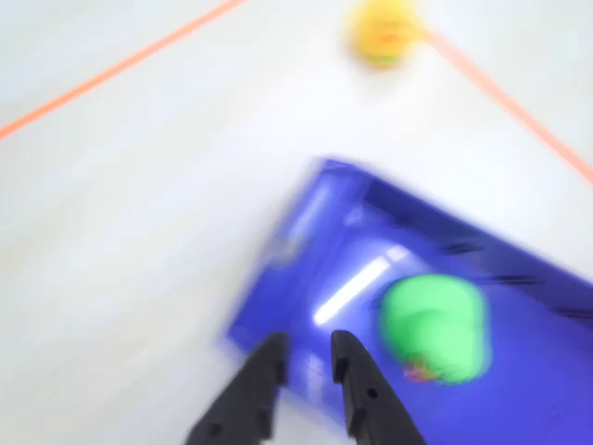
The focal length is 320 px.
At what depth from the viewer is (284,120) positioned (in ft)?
0.860

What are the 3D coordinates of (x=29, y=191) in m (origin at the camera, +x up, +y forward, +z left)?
(0.038, 0.234, 0.175)

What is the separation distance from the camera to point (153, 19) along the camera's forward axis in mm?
286

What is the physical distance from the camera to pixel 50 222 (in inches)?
9.01

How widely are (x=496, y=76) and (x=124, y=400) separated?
36.0 cm

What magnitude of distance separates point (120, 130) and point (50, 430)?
8.15 inches

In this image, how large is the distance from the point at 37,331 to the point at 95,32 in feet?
0.815

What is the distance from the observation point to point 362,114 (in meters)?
0.260

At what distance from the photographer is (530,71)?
262 millimetres

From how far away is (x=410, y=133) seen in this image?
0.822 ft

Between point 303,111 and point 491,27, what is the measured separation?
0.190 meters

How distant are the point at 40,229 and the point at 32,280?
3.7cm

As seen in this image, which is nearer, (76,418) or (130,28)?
(76,418)

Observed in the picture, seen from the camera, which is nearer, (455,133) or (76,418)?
(76,418)

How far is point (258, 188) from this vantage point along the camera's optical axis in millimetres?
244

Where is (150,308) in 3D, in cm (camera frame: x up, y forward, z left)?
(-4.2, 21.0, 7.8)

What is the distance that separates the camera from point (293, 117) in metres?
0.263

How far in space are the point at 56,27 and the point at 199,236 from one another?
23.8 centimetres

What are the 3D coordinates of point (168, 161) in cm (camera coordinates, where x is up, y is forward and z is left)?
(6.3, 24.8, 7.9)

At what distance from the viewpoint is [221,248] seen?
0.228m
